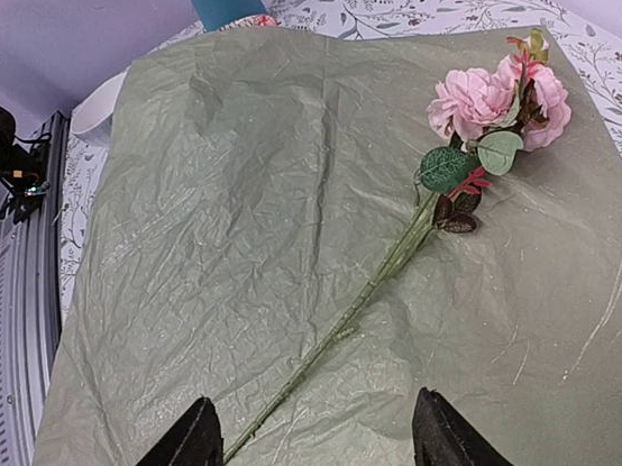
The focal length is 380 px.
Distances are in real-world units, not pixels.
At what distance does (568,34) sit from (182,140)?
0.440 m

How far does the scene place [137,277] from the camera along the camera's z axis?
32.6 cm

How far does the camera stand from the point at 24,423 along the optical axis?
293mm

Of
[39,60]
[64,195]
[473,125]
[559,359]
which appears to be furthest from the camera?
[39,60]

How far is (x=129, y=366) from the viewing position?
28.9 cm

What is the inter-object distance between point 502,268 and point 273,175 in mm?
203

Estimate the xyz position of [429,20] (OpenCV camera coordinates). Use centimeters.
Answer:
(14.6, -26.1, 40.7)

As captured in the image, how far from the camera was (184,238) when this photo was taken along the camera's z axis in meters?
0.323

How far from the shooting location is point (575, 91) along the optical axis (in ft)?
0.932

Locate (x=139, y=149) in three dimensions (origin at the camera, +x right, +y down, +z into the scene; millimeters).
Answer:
(-187, -89, 382)

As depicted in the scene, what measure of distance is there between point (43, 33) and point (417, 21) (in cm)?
69.0

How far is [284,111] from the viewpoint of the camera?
0.352 metres

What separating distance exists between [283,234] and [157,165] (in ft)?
0.526

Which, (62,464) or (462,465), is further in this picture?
(62,464)

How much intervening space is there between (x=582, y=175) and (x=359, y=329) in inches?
8.21

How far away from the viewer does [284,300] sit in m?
0.276

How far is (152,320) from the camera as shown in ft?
0.991

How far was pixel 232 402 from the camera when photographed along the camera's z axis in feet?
0.814

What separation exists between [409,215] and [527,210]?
0.090m

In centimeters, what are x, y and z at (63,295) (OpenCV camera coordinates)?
(-28.0, 7.3, 36.8)

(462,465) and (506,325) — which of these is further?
(506,325)

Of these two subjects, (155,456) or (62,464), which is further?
(62,464)

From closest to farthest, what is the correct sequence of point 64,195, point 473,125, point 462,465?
1. point 462,465
2. point 473,125
3. point 64,195
